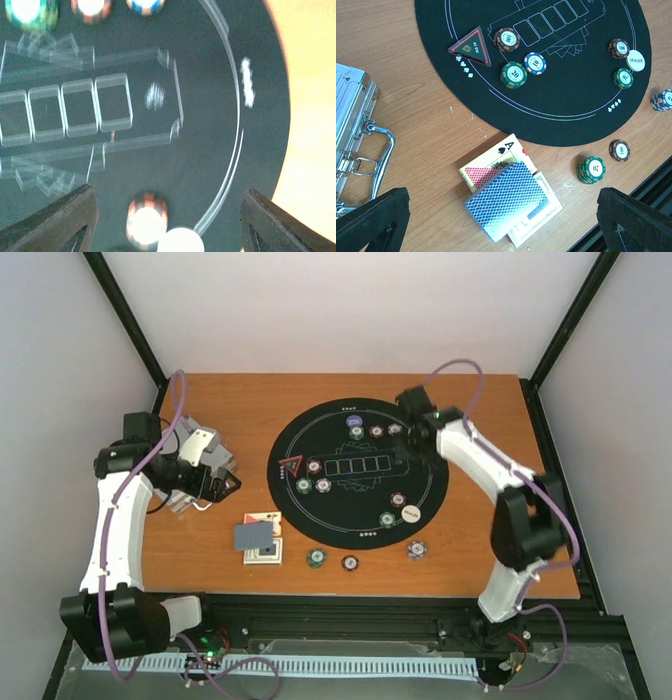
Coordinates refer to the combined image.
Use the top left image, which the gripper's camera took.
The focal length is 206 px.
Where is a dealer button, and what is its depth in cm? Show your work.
Pixel: (179, 243)
Edge pixels: (160, 239), (201, 239)
Span in the image = 201 - 160 = 41 px
Real span: about 4.2 cm
Depth = focal length * real span / span in the image = 206 * 4.2 / 41 = 21.1 cm
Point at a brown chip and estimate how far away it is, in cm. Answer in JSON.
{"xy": [147, 217], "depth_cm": 19.4}
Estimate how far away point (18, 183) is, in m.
0.21
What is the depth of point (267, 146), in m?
0.20
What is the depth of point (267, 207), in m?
0.07
